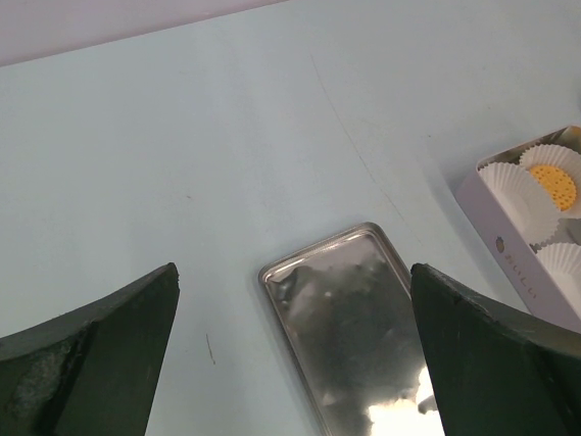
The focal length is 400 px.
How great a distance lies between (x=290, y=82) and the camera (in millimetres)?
450

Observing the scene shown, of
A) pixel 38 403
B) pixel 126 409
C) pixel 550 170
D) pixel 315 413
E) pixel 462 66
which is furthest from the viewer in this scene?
pixel 462 66

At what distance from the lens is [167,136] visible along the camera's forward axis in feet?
1.387

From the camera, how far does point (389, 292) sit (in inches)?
13.47

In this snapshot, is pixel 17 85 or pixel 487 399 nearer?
pixel 487 399

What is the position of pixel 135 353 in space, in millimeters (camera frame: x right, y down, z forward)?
(-43, 38, 111)

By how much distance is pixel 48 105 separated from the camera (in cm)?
44.4

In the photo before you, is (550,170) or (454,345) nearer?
(454,345)

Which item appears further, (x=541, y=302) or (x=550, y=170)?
(x=550, y=170)

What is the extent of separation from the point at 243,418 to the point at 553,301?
0.257 m

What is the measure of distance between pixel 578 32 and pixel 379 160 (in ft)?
1.014

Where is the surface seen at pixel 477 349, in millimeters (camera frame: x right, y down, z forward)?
(44, 31, 93)

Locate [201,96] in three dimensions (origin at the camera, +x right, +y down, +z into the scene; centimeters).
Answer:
(-9.8, -13.4, 44.4)

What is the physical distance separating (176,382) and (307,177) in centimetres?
21.9

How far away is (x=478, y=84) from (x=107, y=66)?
42.1 cm

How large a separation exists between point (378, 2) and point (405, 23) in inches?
1.92

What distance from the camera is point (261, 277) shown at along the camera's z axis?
0.350 m

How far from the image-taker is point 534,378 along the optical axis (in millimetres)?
70

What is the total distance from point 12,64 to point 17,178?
16.0 centimetres

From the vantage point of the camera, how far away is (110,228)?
1.243ft

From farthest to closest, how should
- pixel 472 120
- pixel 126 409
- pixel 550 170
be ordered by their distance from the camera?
pixel 472 120
pixel 550 170
pixel 126 409

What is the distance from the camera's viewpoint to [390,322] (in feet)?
1.087

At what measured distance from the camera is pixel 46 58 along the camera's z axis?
1.549 ft
